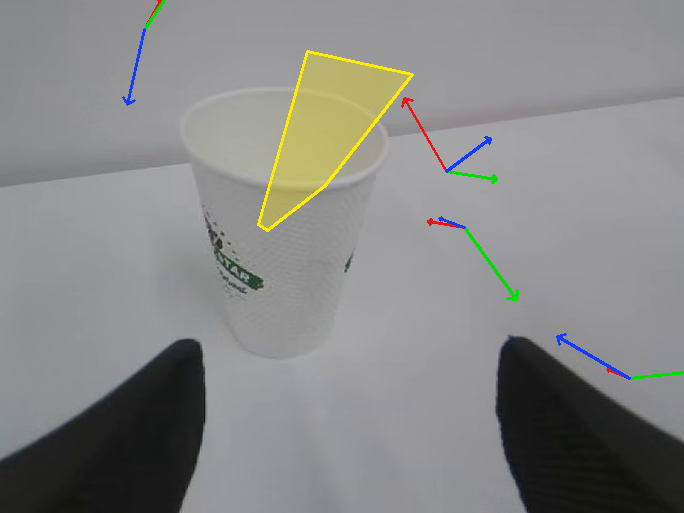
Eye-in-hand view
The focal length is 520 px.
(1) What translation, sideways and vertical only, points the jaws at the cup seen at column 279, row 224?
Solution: 2.7 centimeters to the left and 0.5 centimeters up to line up with the cup seen at column 279, row 224.
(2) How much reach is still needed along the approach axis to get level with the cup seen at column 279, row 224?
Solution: Approx. 9.0 centimeters.
